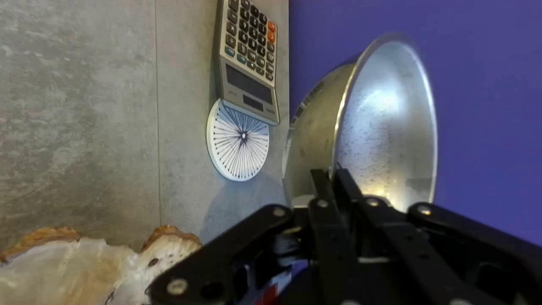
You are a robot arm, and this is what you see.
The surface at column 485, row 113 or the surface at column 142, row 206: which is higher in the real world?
surface at column 485, row 113

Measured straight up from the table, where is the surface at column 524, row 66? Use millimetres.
272

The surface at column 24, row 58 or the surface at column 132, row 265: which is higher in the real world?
surface at column 132, row 265

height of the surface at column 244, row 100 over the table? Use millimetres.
26

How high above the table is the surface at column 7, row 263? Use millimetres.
18

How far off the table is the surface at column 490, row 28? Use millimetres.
243

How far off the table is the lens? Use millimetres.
233

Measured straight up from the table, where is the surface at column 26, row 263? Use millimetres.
27

